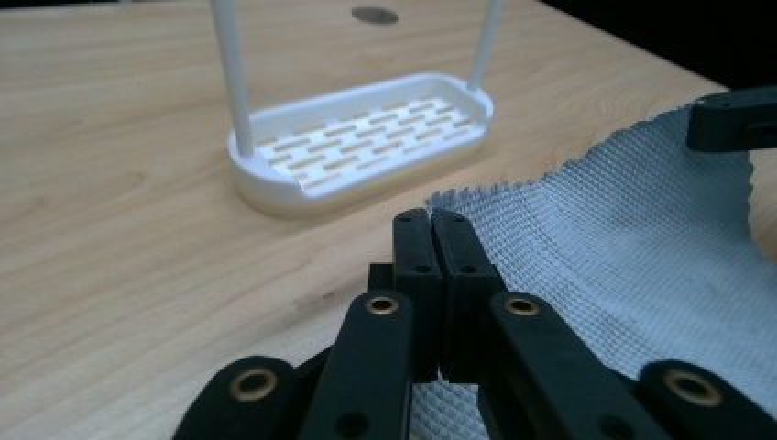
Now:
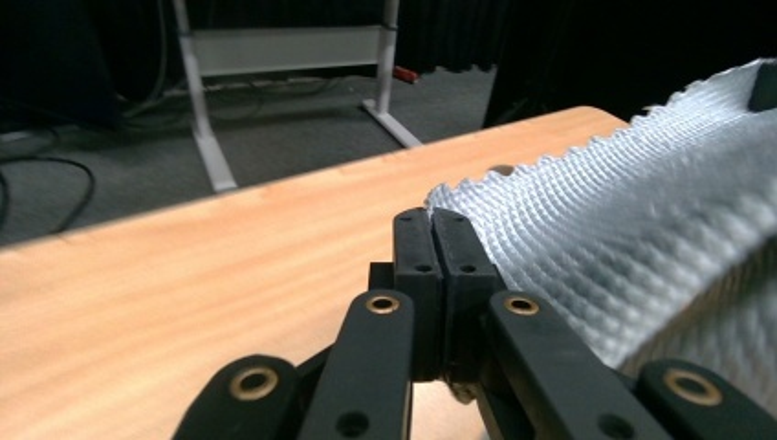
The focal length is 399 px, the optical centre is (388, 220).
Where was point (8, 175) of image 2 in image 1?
out of view
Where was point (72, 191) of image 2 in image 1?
out of view
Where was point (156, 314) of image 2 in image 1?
out of view
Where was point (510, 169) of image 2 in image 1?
[377, 9]
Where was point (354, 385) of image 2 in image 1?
on the gripper
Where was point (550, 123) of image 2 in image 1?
out of view
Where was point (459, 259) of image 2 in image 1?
on the gripper
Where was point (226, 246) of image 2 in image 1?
[69, 36]
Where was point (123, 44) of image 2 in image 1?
out of view
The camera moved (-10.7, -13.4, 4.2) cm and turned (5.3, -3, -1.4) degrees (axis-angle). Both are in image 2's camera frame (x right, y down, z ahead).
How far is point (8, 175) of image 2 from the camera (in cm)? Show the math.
Match in image 1: out of view, so can't triangulate
Depth ≈ 120.8 cm
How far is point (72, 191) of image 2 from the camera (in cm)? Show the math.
Match in image 1: out of view, so can't triangulate
Depth ≈ 118.8 cm
